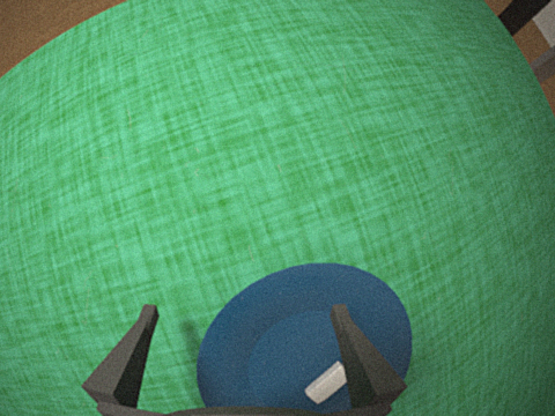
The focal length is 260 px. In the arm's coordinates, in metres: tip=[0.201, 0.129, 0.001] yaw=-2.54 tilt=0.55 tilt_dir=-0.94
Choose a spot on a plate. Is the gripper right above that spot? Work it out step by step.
Plate: pixel (296, 336)
Where the gripper would land: (245, 304)
Offset right in the picture ≈ 0.039 m
Offset up in the picture ≈ -0.030 m
Picture right, in the arm's axes = (cos(yaw), sin(yaw)) = (cos(-2.54), sin(-2.54)) = (-0.824, -0.566)
Picture up, in the arm's axes = (-sin(yaw), cos(yaw)) = (0.566, -0.824)
Move = offset right · picture right + offset up · picture up = 0.039 · (-0.824, -0.566) + (-0.030) · (0.566, -0.824) = (-0.049, 0.003) m
Goal = tip + move = (0.201, 0.129) + (-0.049, 0.003) = (0.152, 0.132) m
Length of the move = √((-0.049)² + 0.003²) = 0.049 m
Lined up (within 0.02 m)? 0.049 ≥ 0.02, so no
